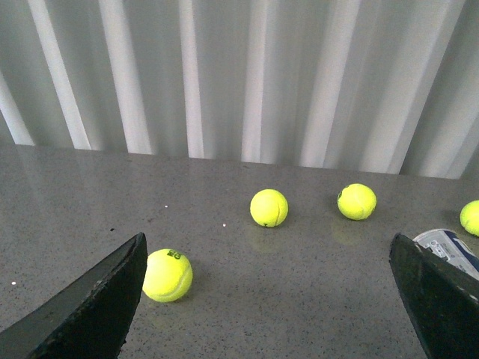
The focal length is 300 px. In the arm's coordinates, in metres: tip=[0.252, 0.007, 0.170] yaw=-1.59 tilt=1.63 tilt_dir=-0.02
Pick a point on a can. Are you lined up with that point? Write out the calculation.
Can: pixel (449, 244)
Going straight down, the gripper lands: below the image
Error right in the image ≈ 0.279 m
Error up in the image ≈ 0.235 m
Image right, in the arm's axes = (cos(yaw), sin(yaw)) = (cos(-1.59), sin(-1.59)) = (-0.019, -1.000)
Image up, in the arm's axes = (-sin(yaw), cos(yaw)) = (1.000, -0.019)
Move = error right · image right + error up · image up = 0.279 · (-0.019, -1.000) + 0.235 · (1.000, -0.019) = (0.230, -0.283) m
Goal = tip + move = (0.252, 0.007) + (0.230, -0.283) = (0.482, -0.276) m
Length of the move = √(0.230² + (-0.283)²) = 0.365 m
Lined up (within 0.02 m)? 0.365 ≥ 0.02, so no
